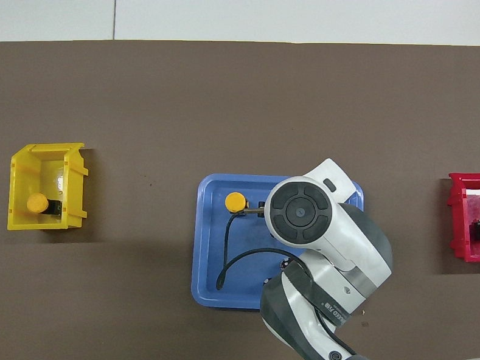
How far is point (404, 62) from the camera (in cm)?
89.1
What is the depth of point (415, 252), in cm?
84.9
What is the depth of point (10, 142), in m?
0.879
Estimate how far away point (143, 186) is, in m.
0.871
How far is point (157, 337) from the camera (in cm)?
83.3
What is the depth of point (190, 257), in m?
0.846
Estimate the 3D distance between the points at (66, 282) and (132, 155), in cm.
29.0
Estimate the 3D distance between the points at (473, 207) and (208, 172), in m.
0.550
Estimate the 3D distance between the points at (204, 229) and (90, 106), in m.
0.362
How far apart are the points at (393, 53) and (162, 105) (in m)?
0.508
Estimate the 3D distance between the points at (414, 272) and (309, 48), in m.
0.521
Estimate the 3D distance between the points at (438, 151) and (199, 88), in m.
0.522
